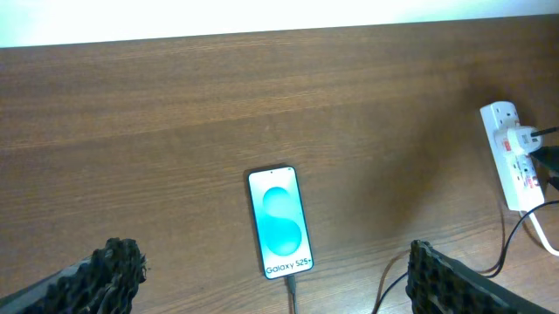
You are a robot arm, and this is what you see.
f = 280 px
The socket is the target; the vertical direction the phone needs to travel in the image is up.
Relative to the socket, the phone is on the left in the image.
